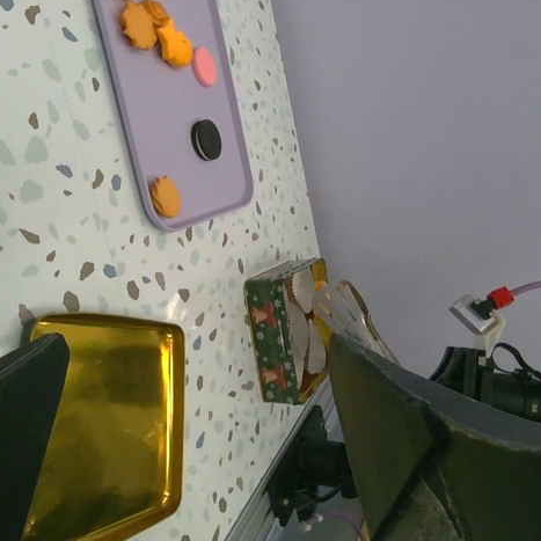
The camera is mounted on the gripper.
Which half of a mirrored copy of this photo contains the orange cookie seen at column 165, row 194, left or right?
right
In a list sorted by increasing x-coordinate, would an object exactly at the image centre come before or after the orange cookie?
after
